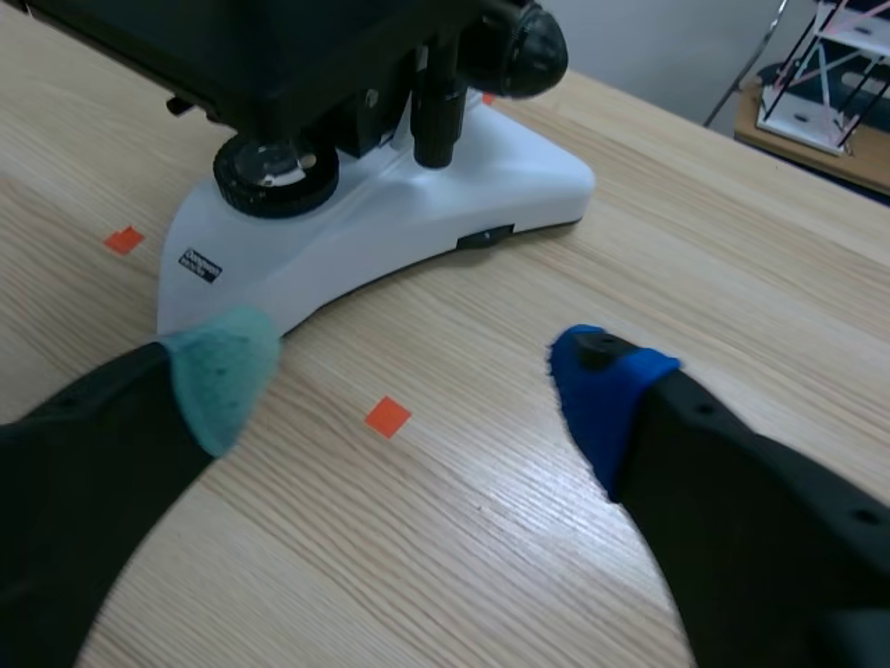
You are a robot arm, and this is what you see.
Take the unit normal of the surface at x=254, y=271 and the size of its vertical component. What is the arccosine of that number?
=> 29 degrees.
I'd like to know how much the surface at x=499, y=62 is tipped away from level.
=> 75 degrees.
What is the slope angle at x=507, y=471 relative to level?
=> 0 degrees.
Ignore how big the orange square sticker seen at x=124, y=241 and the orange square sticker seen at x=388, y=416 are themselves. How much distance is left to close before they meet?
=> 0.196 m.
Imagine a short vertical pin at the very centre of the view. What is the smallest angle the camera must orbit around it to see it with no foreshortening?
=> 57 degrees.
